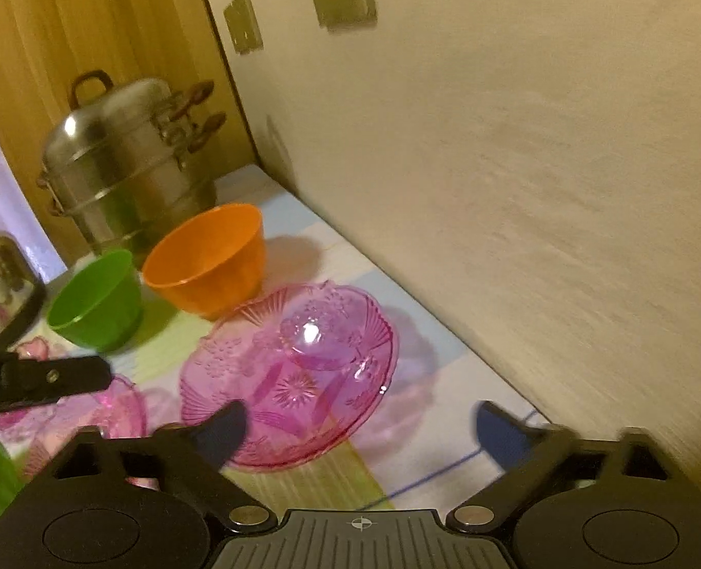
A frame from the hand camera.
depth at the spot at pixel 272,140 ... 62 cm
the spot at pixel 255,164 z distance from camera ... 77 cm
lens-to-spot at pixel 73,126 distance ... 41 cm
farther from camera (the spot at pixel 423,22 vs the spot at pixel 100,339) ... the spot at pixel 100,339
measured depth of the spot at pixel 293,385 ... 31 cm
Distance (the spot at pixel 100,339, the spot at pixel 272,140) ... 42 cm
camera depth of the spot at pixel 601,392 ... 17 cm
